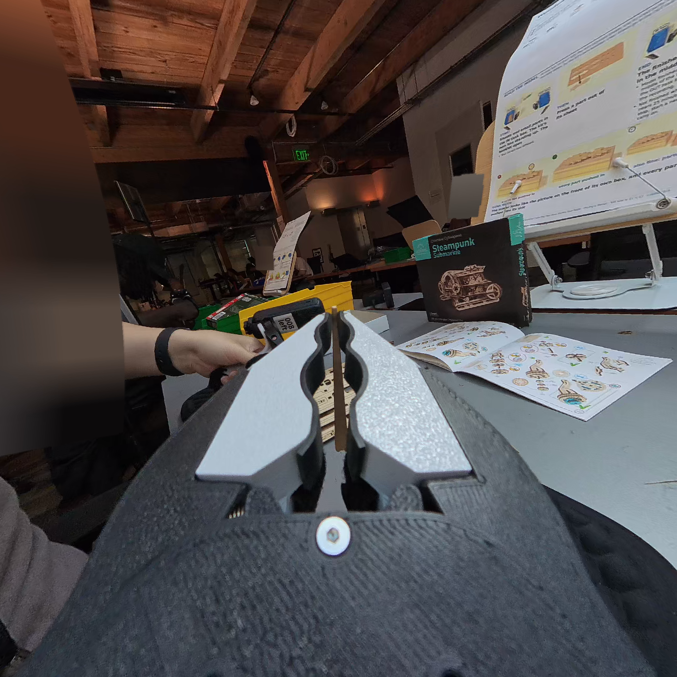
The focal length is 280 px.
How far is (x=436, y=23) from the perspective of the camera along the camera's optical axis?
356.2cm

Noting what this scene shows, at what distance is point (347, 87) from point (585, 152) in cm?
573.6

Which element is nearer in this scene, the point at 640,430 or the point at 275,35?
the point at 640,430

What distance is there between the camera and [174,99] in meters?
3.254

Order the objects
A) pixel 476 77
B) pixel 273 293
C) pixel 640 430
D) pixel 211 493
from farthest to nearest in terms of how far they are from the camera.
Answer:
1. pixel 476 77
2. pixel 273 293
3. pixel 640 430
4. pixel 211 493

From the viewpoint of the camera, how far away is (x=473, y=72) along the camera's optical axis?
3940mm

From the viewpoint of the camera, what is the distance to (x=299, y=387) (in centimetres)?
8.8

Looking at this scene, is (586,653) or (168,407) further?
(168,407)

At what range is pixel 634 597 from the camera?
4.74 inches

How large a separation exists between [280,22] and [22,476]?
4.786 meters

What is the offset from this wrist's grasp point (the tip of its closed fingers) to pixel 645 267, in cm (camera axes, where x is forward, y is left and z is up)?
(84.2, -107.8, 23.7)

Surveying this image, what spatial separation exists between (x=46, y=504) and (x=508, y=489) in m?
2.499

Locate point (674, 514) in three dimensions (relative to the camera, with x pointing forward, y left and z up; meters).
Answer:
(0.161, -0.191, -0.100)

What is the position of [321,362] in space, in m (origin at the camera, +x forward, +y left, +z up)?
(0.106, 0.007, -0.009)

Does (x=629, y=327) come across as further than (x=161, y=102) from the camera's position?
No

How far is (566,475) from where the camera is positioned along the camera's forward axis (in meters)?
0.200

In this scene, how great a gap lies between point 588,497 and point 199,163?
5.975 metres

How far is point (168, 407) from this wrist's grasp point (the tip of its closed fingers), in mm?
524

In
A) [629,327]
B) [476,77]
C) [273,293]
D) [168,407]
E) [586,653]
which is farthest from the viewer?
[476,77]

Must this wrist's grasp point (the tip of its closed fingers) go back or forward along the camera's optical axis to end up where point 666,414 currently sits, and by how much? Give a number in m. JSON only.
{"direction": "forward", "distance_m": 0.072}

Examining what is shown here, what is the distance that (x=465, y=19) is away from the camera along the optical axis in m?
3.720

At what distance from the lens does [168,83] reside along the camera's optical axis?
11.648 ft

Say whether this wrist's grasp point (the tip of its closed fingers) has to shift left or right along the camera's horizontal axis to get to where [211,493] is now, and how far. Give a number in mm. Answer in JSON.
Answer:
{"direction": "left", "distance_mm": 25}

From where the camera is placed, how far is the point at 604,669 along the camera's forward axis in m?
0.037

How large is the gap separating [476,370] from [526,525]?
1.068ft

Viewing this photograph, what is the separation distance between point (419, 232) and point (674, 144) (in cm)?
212.3

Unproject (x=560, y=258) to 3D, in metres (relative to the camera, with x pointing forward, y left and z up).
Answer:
(1.549, -1.213, 0.438)
